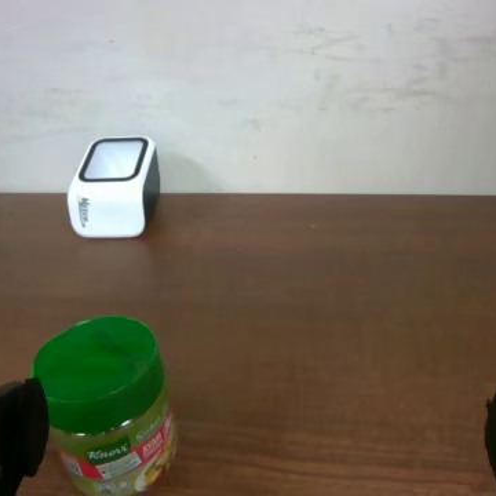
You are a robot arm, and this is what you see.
> Measured only along the gripper's pointing direction, how far away from the fingertips is the green jar in cm? Just the number.
10.9
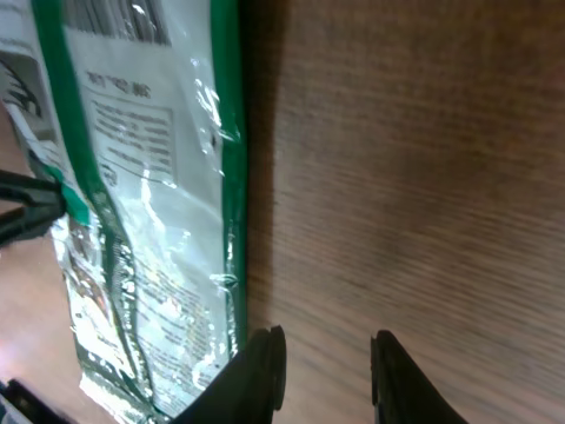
> Measured only along the gripper's pointing direction, how far away from the fingertips is the barcode in cm? Just the number.
4.0
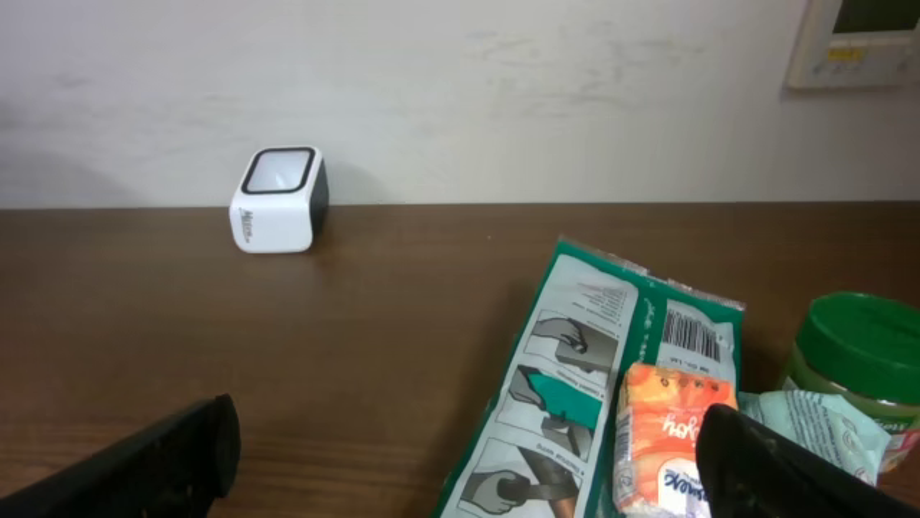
> Measured only along the gripper's pointing direction, how far away from the fingertips is the green jar in cm? Just the number.
11.9
